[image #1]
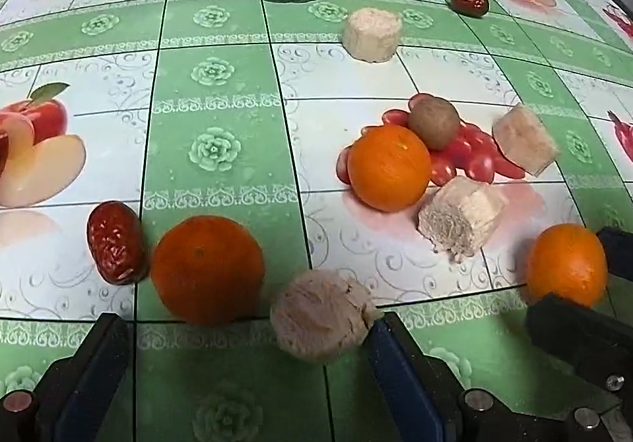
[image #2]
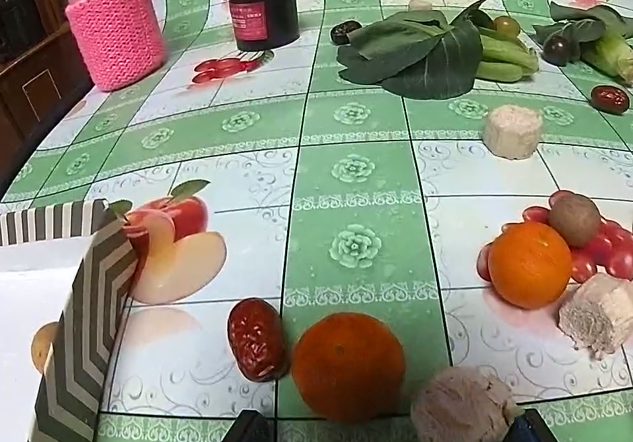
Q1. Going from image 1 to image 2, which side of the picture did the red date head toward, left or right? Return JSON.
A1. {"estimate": "right"}

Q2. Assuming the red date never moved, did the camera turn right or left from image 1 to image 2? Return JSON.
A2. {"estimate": "left"}

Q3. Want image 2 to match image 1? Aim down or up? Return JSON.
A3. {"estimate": "down"}

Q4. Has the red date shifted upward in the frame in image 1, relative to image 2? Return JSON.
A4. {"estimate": "yes"}

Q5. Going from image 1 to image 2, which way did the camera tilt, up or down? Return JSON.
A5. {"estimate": "up"}

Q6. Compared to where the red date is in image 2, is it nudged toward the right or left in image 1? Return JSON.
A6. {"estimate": "left"}

